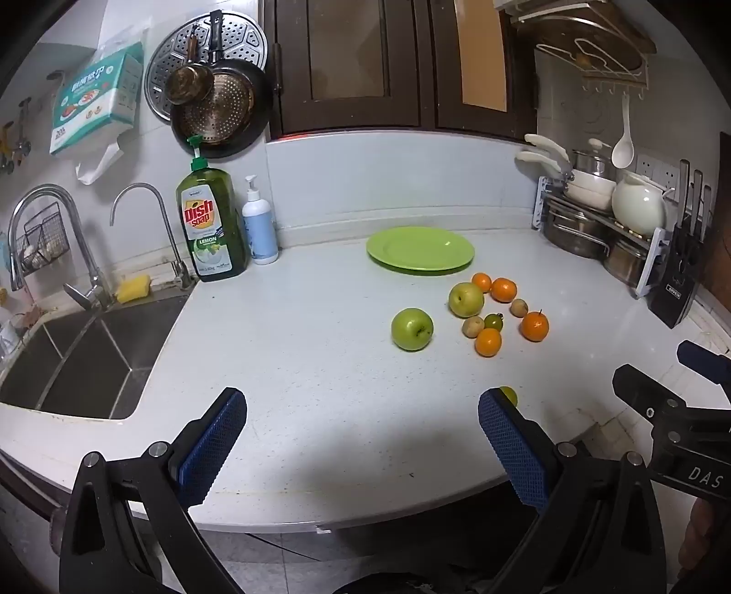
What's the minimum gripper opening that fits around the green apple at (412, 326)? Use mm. 50 mm
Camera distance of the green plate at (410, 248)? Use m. 0.583 m
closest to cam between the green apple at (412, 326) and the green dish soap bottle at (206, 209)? The green apple
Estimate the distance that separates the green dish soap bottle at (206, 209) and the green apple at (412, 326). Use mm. 418 mm
